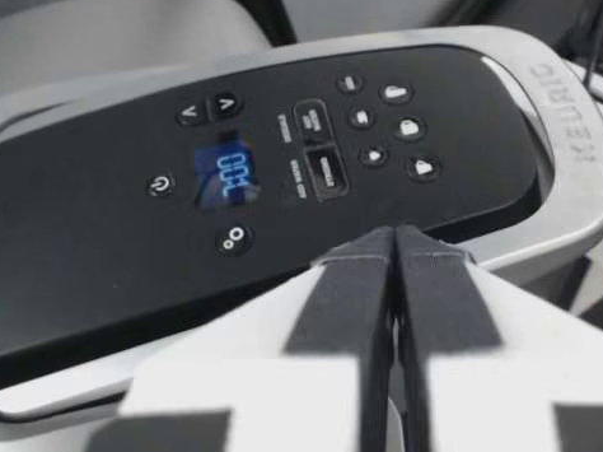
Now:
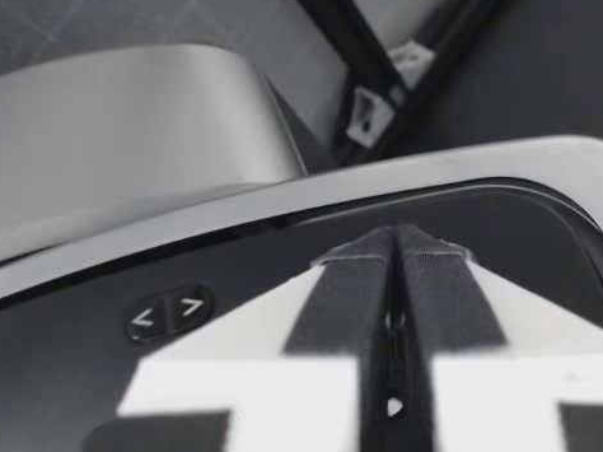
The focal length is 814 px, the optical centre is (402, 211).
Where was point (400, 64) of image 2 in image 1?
hidden
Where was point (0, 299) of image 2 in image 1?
[61, 116]
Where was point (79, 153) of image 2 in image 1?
[123, 40]
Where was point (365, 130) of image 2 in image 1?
hidden
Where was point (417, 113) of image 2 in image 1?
hidden
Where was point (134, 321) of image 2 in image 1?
[175, 115]
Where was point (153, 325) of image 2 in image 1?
[190, 117]
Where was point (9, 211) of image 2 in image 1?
[67, 69]
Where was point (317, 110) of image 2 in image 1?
hidden
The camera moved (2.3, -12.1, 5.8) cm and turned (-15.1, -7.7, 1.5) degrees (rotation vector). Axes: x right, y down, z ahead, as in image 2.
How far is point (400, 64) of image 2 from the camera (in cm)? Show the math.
Match in image 1: hidden, so can't triangulate
Estimated depth ≈ 50.1 cm
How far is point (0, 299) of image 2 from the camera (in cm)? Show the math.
Match in image 1: (61, 116)
Lens distortion: small
With the camera's turn undone = (61, 116) rotated by (15.1, 7.7, -1.5) degrees = (161, -96)
Parallax in y = -96 - 299 = -395 px
Pixels from centre = -96 - 211 = -307 px
Depth = (focal length * move down - pixels from centre * move ahead) / parallax = (814 * (-12.1) - (-307) * 5.8) / (-395) = (-9849.4 - (-1780.6)) / (-395) = -8068.8 / (-395) = 20.4 cm
